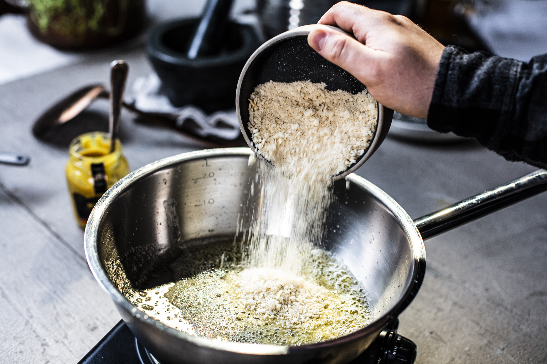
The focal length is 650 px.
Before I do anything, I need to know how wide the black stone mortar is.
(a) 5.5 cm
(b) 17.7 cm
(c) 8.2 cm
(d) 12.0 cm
d

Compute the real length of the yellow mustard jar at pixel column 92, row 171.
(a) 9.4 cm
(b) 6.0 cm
a

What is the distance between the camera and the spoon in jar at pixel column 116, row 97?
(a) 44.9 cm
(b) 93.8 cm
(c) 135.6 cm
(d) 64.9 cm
d

